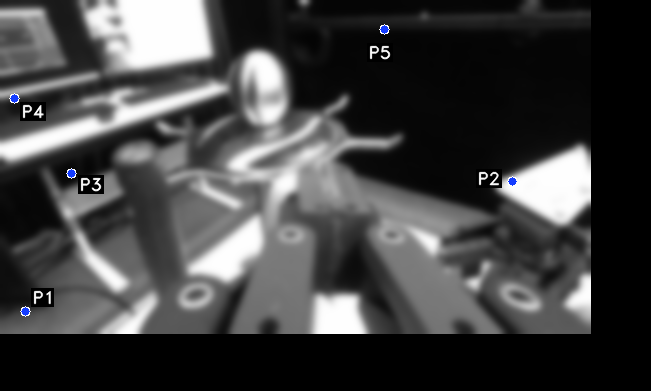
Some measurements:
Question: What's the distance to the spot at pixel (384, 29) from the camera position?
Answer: The spot at pixel (384, 29) sits about 1.30 m away.

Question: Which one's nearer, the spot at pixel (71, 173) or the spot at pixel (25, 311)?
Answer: Should be the spot at pixel (25, 311).

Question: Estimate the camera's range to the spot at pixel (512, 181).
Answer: Depth: 0.25 m.

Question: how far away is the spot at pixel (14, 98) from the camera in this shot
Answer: Maybe 1.19 m.

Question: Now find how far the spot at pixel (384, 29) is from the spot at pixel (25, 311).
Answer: It comes to 2.01 m.

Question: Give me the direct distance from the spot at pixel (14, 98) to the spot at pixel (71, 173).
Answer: I'd say 0.60 m.

